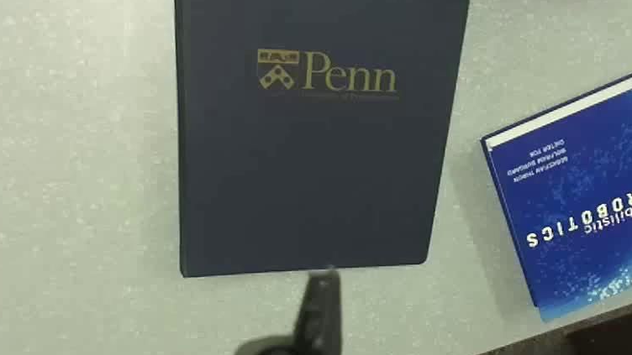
Q: I want to know how far the point at <566, 11> is from the point at <481, 18>. (Unit: meters) No need to be exact. Reply in plain English.
A: Straight-line distance, the point at <566, 11> to the point at <481, 18>: 0.08 m.
Q: I want to know how far the point at <50, 190> is from the point at <554, 320>. (Unit: meters) No need to be exact. Reply in plain English.
A: Straight-line distance, the point at <50, 190> to the point at <554, 320>: 0.58 m.
Q: I want to know how far the point at <497, 15> is from the point at <140, 279>. (Unit: meters) No need to be exact. Reply in plain English.
A: Straight-line distance, the point at <497, 15> to the point at <140, 279>: 0.45 m.
Q: Find the depth of the point at <566, 11>. (Unit: meters) No need to be exact. Reply in plain English.
A: The point at <566, 11> has a depth from the camera of 0.59 m.
